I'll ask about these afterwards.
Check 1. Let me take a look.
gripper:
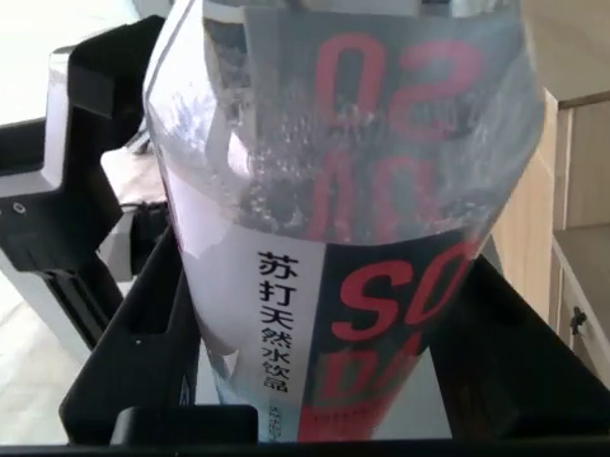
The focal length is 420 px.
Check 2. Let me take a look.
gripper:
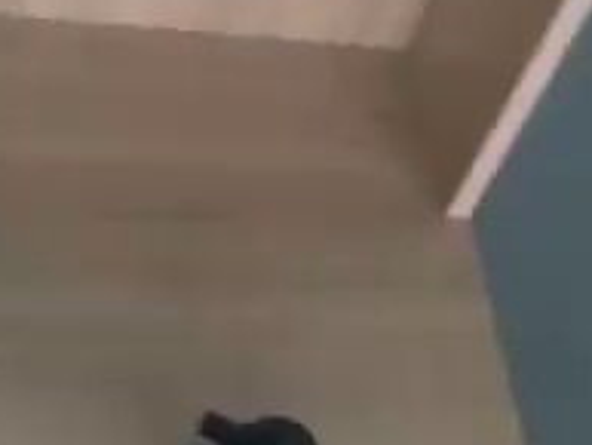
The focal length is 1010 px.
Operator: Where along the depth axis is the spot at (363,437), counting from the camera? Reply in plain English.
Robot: I'd estimate 53.6 centimeters.
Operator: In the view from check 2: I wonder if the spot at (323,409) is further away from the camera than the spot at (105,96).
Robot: no
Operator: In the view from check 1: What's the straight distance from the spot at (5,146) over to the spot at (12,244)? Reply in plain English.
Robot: I'd say 6.6 centimeters.
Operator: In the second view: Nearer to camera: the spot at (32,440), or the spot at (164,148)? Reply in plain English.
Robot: The spot at (32,440) is in front.
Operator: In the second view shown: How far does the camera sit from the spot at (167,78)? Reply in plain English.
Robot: It's roughly 64.5 centimeters from the lens.
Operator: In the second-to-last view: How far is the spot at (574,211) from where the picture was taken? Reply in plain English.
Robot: Looks like 80.6 centimeters.
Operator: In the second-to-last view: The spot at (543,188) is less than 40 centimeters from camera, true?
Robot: no
